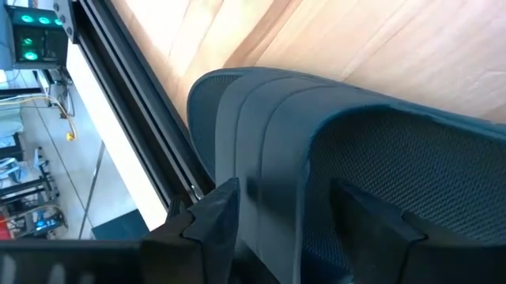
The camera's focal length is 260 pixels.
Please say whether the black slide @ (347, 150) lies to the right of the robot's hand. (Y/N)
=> Y
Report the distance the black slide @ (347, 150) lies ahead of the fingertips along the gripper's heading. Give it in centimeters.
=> 1.2 centimeters
